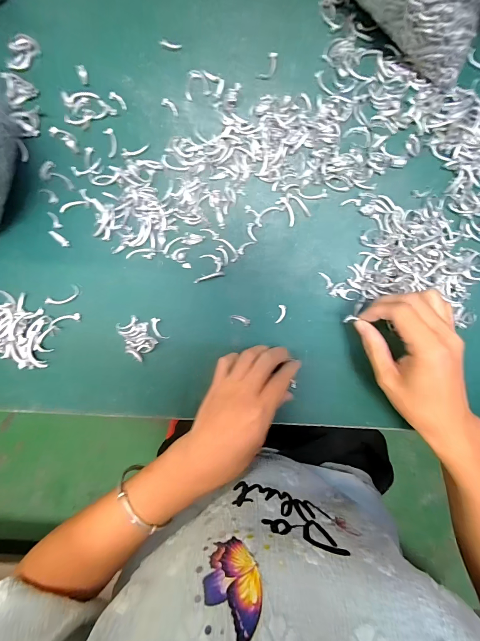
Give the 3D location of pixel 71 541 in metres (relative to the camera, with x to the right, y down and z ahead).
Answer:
(-0.151, 0.197, 0.268)

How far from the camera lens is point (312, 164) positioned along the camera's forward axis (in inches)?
12.36

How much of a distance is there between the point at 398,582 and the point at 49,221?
1.368 ft

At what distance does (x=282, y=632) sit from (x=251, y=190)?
34.4 centimetres

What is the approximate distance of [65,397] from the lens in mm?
298

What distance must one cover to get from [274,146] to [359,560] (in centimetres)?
36.5

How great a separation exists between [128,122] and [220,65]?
0.12 metres

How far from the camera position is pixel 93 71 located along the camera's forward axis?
314 mm

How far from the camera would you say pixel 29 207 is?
0.995 feet

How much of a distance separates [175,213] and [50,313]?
0.526 ft

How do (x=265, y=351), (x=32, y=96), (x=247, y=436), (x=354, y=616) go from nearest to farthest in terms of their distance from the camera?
(x=354, y=616), (x=247, y=436), (x=265, y=351), (x=32, y=96)

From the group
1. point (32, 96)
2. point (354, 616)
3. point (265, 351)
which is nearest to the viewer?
point (354, 616)

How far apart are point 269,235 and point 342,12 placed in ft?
0.85

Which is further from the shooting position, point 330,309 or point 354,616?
point 330,309

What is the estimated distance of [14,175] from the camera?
11.80 inches

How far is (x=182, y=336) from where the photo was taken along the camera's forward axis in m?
0.31

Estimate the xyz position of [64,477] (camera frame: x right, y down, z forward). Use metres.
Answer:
(-0.561, 0.502, 0.960)

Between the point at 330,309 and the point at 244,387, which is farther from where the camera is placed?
the point at 330,309

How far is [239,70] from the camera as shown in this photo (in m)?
0.32

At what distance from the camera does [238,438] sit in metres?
0.25

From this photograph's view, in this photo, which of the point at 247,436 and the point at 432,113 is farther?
the point at 432,113

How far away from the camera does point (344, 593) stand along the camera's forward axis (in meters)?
0.19

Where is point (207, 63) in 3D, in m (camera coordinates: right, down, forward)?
(-0.034, -0.272, 0.317)
